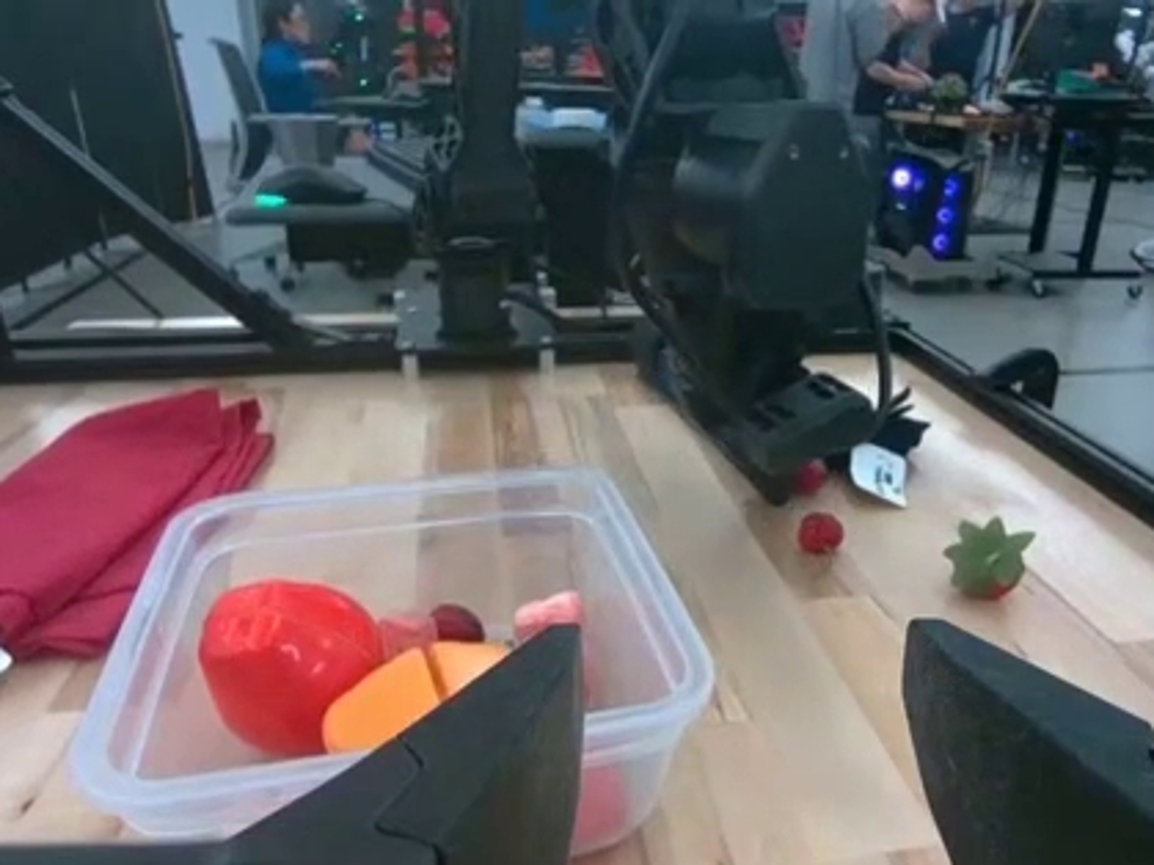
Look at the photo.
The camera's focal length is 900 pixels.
Q1. From the small red ball located at (819, 527) to the red tomato located at (287, 643): what is the 3D move in camera-relative left/right, up/down and forward/back? (in mm) Positive means right and down and forward.
A1. [-205, +33, -168]

Q2. Is the red tomato located at (287, 643) narrower than a width of 30 millimeters?
A2. no

